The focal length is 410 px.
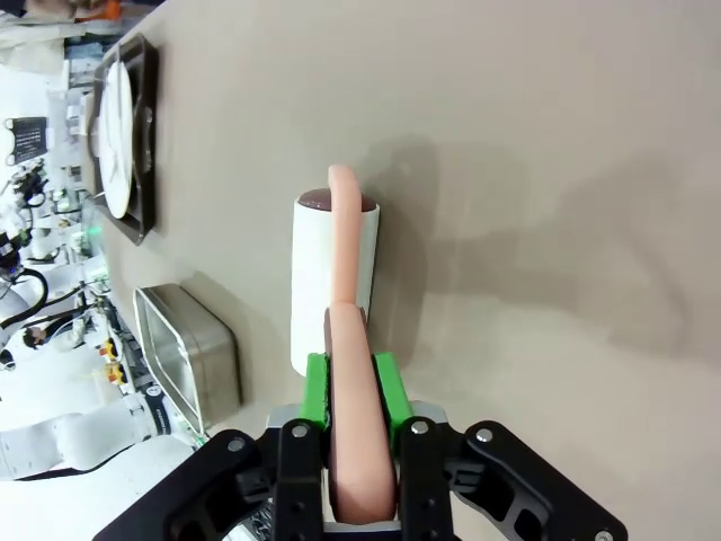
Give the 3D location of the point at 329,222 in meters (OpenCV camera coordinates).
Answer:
(-0.015, -0.025, 0.182)

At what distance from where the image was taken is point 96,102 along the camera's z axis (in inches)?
25.65

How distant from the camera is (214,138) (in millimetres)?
342

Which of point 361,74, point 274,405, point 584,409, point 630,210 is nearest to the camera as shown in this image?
point 630,210

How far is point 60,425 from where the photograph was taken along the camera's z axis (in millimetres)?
690

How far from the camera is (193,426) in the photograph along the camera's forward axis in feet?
1.31

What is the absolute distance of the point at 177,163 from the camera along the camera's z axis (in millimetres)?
412

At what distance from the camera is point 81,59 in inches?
83.62

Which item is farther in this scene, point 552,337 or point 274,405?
point 274,405

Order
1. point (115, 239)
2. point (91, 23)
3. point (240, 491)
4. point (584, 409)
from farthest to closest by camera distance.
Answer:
point (91, 23)
point (115, 239)
point (584, 409)
point (240, 491)

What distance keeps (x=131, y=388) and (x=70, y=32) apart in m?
2.29

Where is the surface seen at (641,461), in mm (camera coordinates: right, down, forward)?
(130, 85, 145)

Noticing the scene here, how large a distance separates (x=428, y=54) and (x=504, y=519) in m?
0.19

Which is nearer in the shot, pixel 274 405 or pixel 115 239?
pixel 274 405

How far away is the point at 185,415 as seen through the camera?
414mm

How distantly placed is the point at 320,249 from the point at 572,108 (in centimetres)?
12.7

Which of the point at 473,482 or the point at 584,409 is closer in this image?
the point at 473,482

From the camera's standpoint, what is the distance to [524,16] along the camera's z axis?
14.0cm

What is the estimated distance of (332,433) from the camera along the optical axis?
0.11 meters

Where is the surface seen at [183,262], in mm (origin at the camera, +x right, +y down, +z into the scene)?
(-211, -19, 452)

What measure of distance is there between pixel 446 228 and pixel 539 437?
11.7cm

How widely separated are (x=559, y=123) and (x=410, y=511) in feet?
0.49

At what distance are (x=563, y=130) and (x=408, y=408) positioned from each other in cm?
12.3
